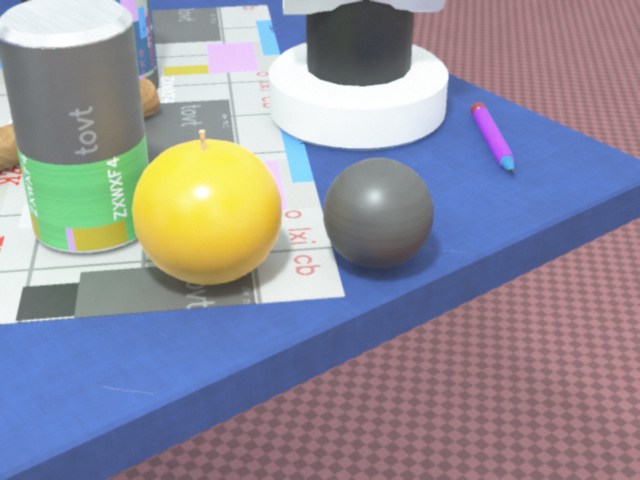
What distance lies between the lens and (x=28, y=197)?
500mm

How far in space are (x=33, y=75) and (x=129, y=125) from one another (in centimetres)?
5.4

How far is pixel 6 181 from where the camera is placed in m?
0.574

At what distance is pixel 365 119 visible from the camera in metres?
0.591

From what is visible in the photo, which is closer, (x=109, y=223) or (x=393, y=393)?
(x=109, y=223)

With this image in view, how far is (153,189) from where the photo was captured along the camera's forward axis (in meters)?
0.449

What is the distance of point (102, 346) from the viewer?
44.1cm

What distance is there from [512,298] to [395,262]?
1067mm

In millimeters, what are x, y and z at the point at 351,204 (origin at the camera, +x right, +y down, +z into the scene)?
(15, -17, 462)

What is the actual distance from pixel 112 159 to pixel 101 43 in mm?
61

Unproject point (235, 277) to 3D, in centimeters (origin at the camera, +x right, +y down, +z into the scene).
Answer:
(-4.2, 1.8, 46.8)

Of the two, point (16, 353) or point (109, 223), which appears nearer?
point (16, 353)

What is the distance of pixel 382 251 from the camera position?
1.526 ft

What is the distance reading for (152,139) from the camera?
0.622 meters

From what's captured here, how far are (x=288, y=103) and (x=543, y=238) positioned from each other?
18.5 cm

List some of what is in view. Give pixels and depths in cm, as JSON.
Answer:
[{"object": "ball", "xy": [378, 213], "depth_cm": 45.8}]

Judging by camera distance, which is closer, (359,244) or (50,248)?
(359,244)

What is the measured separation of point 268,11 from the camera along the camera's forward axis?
0.833 m
